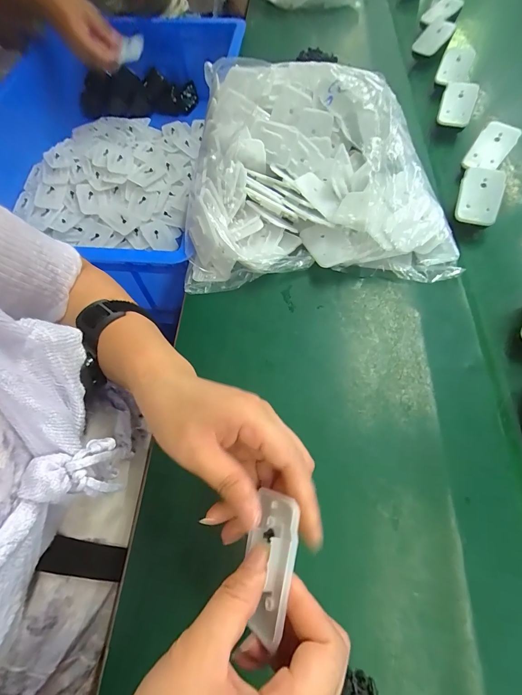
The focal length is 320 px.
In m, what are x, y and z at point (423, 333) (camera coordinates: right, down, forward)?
(0.158, -0.014, 0.311)

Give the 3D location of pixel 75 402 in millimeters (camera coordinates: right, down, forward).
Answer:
(-131, 39, 227)

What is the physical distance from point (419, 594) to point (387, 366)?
17.2cm

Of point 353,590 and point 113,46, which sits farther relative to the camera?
point 113,46

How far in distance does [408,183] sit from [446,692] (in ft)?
1.35

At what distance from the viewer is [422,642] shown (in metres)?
0.21

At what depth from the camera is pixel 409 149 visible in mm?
368

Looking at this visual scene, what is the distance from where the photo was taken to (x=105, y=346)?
0.25m

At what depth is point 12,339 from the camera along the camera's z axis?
190 millimetres

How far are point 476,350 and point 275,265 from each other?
0.21 meters

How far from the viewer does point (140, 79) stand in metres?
0.66

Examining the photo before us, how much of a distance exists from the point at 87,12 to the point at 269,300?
58.2cm

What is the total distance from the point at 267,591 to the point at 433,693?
0.14 m

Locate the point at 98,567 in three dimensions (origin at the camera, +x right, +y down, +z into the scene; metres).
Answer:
(-0.127, 0.173, 0.252)

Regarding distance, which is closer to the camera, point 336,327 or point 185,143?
point 336,327

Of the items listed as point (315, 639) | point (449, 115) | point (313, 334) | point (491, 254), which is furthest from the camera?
point (449, 115)

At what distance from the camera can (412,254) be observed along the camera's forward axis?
0.33 m

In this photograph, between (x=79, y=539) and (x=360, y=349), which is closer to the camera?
(x=79, y=539)

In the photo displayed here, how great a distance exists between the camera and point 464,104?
41.2cm

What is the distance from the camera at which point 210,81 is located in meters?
0.43

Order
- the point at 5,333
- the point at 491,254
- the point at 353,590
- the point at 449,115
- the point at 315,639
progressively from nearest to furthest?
1. the point at 315,639
2. the point at 5,333
3. the point at 353,590
4. the point at 491,254
5. the point at 449,115

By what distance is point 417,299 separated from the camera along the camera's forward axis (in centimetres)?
32.9

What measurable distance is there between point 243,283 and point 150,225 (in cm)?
30.1
